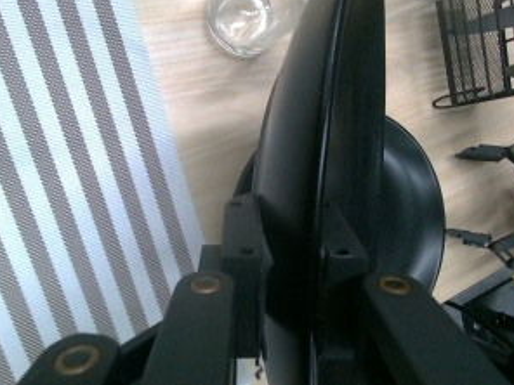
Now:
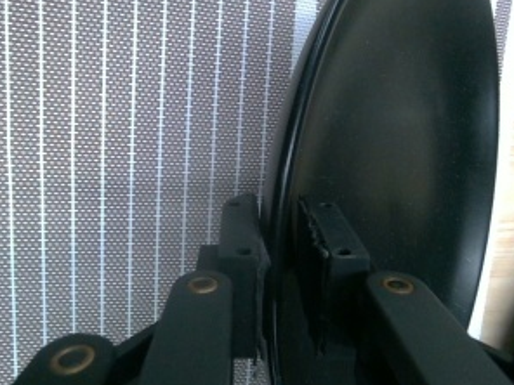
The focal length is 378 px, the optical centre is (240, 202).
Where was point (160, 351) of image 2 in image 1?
on the gripper
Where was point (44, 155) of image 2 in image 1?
out of view
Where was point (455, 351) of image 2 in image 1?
on the gripper
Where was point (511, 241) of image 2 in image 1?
[202, 162]
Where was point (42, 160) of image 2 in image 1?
out of view
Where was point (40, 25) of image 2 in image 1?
out of view
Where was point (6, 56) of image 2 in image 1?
out of view
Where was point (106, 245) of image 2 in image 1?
out of view
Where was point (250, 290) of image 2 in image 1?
on the gripper
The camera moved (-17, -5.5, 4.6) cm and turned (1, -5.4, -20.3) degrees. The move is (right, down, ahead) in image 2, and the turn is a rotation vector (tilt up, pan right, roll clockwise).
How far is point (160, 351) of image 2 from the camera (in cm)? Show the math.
Same point in image 1: it moves with the camera, so can't triangulate
Estimated depth ≈ 5.6 cm
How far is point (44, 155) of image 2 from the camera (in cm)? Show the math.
Same point in image 1: out of view, so can't triangulate
Estimated depth ≈ 16.6 cm
